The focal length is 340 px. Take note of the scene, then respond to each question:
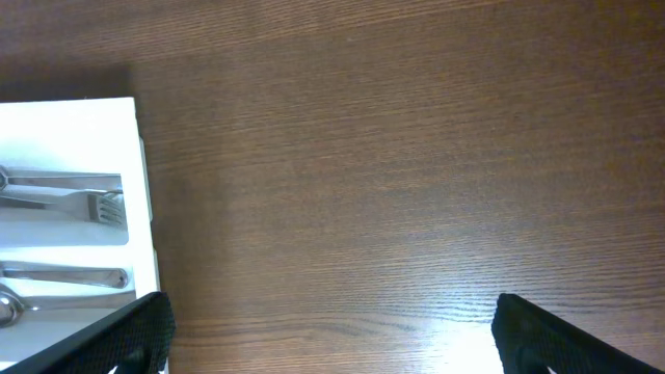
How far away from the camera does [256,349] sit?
0.326 m

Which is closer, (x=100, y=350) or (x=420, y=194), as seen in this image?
(x=100, y=350)

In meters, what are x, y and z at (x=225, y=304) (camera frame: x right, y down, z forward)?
(-0.099, 0.114, 0.322)

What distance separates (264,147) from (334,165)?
64 mm

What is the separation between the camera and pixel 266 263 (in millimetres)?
314

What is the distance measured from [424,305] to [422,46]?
0.230m

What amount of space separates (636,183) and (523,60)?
0.472ft

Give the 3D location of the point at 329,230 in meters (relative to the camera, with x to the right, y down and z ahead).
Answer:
(0.000, 0.040, 0.306)

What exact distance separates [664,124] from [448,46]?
0.191 m

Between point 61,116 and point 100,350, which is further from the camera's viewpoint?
point 61,116

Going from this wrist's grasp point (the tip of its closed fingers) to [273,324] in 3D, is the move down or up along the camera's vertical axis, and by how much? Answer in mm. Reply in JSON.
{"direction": "down", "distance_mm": 98}

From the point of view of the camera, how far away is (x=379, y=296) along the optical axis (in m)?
0.312

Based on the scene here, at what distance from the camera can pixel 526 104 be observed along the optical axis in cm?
28.3

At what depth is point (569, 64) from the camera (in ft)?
0.909

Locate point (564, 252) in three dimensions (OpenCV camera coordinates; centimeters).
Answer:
(20.9, 6.0, 29.7)

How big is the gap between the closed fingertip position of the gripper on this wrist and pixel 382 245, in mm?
217

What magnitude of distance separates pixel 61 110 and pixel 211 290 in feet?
0.633

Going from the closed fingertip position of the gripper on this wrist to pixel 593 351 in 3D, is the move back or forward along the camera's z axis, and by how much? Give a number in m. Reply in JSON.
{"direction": "back", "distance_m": 0.034}

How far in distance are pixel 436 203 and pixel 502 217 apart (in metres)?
0.059

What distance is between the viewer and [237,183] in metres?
0.306

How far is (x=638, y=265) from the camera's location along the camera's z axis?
11.58 inches

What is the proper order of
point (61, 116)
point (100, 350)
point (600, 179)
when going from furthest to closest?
point (600, 179) → point (61, 116) → point (100, 350)

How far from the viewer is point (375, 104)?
0.952 ft

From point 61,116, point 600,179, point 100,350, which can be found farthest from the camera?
point 600,179

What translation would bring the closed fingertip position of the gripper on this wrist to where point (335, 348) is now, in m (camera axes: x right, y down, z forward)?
(0.006, 0.121, 0.226)

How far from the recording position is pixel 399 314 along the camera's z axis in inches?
12.30
